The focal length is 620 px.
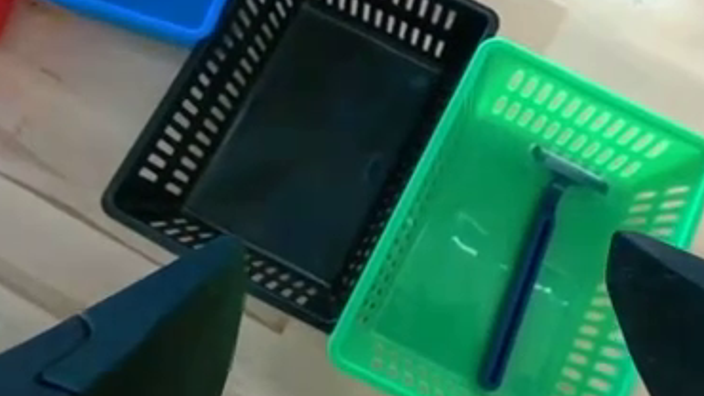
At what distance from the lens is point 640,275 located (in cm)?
9.5

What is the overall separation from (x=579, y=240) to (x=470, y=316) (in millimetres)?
66

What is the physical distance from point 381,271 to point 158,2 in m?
0.190

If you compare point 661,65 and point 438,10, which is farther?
point 661,65

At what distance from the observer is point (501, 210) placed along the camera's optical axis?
1.007ft

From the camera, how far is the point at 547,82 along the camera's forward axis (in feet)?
0.880

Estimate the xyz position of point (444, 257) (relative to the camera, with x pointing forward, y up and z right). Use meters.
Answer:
(0.304, -0.029, 0.045)

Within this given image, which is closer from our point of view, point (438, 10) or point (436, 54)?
point (438, 10)

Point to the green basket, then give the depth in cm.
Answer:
(615, 149), 28.6 cm

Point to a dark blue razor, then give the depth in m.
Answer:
[529, 271], 0.299 m

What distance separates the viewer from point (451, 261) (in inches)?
11.93

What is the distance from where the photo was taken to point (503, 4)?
0.327 meters

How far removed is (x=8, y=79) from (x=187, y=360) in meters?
0.298

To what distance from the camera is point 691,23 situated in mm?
324

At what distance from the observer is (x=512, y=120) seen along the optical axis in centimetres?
30.2

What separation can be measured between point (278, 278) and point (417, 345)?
2.87 inches

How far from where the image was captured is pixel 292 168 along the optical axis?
0.311m

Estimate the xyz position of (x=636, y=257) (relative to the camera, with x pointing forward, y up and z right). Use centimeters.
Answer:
(9.7, -0.9, 4.5)
